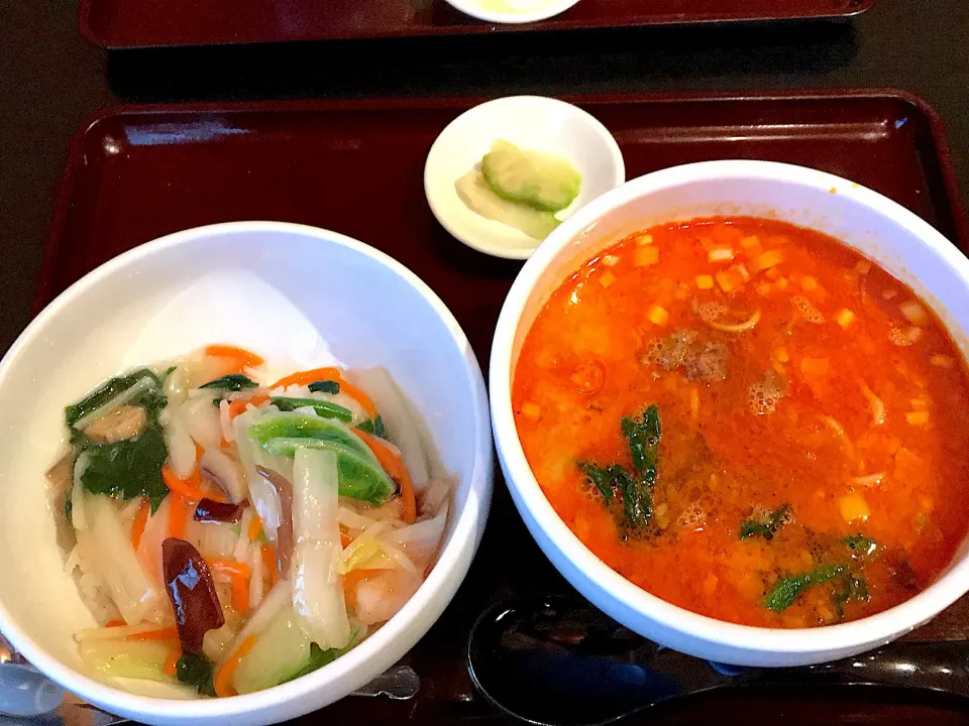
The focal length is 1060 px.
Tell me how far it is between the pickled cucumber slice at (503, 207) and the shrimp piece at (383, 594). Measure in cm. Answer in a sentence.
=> From the pickled cucumber slice at (503, 207) to the shrimp piece at (383, 594) it is 19.5 cm.
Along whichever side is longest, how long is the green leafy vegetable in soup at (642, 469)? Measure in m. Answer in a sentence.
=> End to end, the green leafy vegetable in soup at (642, 469) spans about 0.039 m.
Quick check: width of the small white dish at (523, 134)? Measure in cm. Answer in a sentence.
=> The real width of the small white dish at (523, 134) is roughly 8.9 cm.
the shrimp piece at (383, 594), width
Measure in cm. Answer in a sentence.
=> The span of the shrimp piece at (383, 594) from edge to edge is 1.7 cm.
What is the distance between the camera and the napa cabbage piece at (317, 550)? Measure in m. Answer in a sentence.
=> The range from the camera to the napa cabbage piece at (317, 550) is 0.369 m.
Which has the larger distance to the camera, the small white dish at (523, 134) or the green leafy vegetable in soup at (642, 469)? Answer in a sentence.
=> In terms of distance to the camera, between the small white dish at (523, 134) and the green leafy vegetable in soup at (642, 469) the larger belongs to the small white dish.
